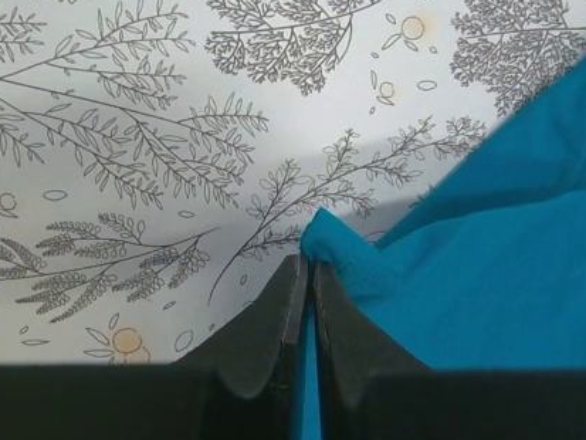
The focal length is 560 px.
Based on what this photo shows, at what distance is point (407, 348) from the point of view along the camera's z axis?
0.243m

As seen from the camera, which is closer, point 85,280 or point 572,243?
point 85,280

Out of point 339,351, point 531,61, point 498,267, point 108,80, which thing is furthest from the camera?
point 498,267

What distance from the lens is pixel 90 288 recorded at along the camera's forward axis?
212 millimetres

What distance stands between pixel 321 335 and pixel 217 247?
129 millimetres

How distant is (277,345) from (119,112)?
0.143 metres

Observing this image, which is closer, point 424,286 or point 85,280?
point 85,280

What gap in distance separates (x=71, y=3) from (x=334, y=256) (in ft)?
0.428

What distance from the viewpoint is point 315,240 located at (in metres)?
0.152

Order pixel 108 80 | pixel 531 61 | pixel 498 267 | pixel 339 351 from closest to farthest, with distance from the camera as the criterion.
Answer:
pixel 339 351, pixel 108 80, pixel 531 61, pixel 498 267

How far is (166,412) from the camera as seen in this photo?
0.032m

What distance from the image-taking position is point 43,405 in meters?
0.032

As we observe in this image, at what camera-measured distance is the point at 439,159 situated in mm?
222

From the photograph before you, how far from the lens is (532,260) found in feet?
0.783

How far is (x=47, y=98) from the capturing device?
0.651 feet

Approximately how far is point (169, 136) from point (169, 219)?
0.031 m

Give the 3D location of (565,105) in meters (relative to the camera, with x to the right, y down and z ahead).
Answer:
(0.112, -0.047, 0.222)

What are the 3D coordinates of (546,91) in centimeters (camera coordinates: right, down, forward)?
(10.4, -5.3, 22.2)

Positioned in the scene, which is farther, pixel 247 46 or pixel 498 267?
pixel 498 267

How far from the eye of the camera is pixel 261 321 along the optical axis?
0.099 metres

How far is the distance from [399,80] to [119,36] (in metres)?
0.105

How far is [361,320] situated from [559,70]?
0.580 feet

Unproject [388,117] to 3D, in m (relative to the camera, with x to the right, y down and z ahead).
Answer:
(0.037, -0.040, 0.216)
